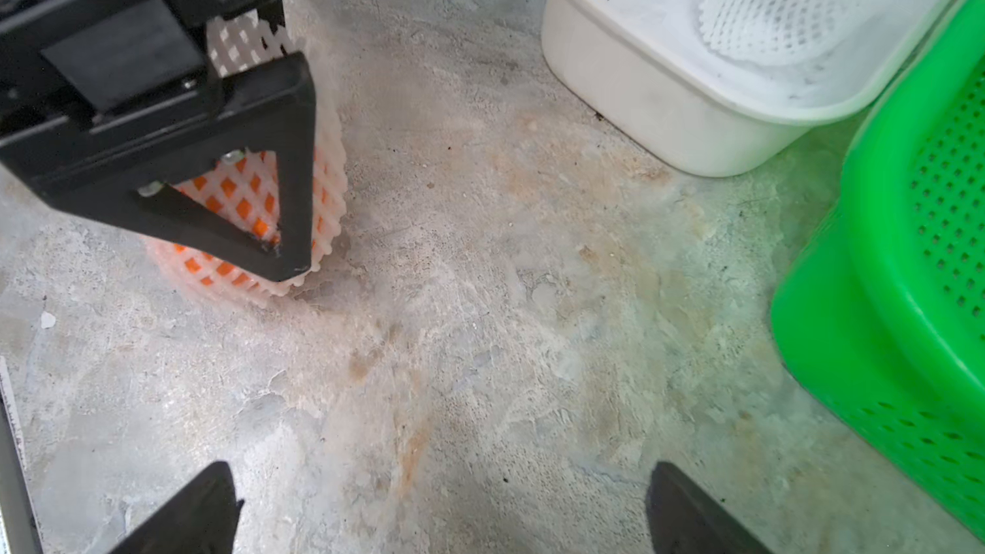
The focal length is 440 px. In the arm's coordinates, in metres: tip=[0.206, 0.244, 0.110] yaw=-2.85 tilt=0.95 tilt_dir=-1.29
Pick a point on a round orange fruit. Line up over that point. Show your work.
Round orange fruit: pixel (232, 206)
Spot straight below the gripper: (430, 482)
Gap right in the picture ≈ -0.069 m
Gap up in the picture ≈ 0.076 m
Picture right, in the arm's axes = (cos(yaw), sin(yaw)) = (cos(-2.85), sin(-2.85)) = (-0.958, -0.287)
Picture up, in the arm's axes = (-sin(yaw), cos(yaw)) = (0.287, -0.958)
Move = gap right × picture right + gap up × picture up = -0.069 × (-0.958, -0.287) + 0.076 × (0.287, -0.958) = (0.088, -0.053) m
Goal = tip + move = (0.206, 0.244) + (0.088, -0.053) = (0.294, 0.191) m
Distance to move = √(0.088² + (-0.053)²) = 0.103 m
Lined up to begin with (within 0.02 m)? 0.103 ≥ 0.02, so no
